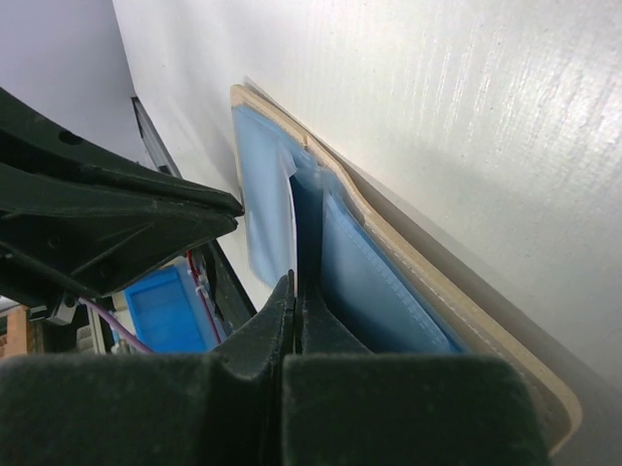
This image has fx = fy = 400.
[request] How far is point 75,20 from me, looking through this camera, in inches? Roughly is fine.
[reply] Roughly 21 inches
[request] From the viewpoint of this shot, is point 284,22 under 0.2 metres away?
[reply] Yes
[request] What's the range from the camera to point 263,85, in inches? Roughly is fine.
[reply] Roughly 6 inches
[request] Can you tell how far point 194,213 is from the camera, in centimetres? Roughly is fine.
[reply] Roughly 18 centimetres
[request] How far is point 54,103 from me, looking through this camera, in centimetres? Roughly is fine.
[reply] Roughly 59 centimetres
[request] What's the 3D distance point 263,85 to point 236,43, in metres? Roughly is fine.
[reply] Roughly 0.03 metres
